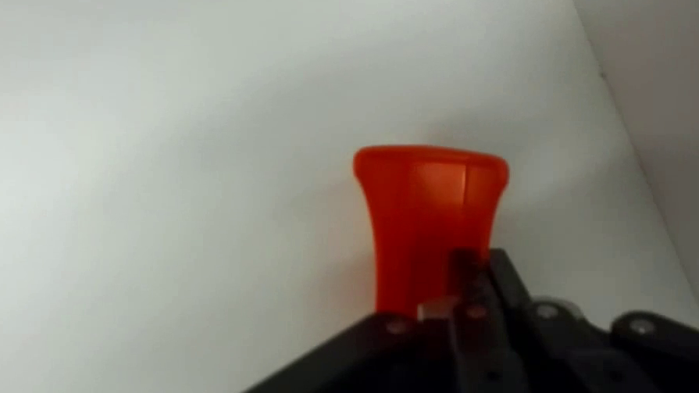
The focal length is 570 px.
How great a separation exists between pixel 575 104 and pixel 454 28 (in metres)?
0.056

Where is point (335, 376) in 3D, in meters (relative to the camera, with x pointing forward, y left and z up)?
(0.103, 0.003, -0.033)

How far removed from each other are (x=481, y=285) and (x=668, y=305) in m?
0.135

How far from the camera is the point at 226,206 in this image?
195mm

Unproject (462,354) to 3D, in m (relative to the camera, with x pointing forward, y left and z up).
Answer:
(0.103, -0.021, -0.029)

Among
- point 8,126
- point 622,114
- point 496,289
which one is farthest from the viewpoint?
point 622,114

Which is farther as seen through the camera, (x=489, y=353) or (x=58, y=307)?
(x=58, y=307)

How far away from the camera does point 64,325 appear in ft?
0.627

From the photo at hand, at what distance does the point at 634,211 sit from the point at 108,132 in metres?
0.195

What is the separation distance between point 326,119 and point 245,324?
0.253ft

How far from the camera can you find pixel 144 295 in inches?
7.64

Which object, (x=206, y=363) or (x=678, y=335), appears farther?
(x=206, y=363)

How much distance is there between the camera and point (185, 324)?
0.198 meters

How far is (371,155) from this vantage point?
0.165 metres

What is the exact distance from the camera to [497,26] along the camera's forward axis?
206 mm

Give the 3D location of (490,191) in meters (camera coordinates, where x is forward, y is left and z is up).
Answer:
(0.163, -0.041, 0.001)

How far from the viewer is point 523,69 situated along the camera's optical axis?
0.687 ft

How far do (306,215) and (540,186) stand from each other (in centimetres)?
8.9

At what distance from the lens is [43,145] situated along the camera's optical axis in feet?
0.601

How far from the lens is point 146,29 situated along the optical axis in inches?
7.24

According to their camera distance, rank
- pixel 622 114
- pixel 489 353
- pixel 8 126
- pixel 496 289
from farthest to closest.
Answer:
pixel 622 114
pixel 8 126
pixel 496 289
pixel 489 353

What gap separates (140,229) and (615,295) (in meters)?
0.180
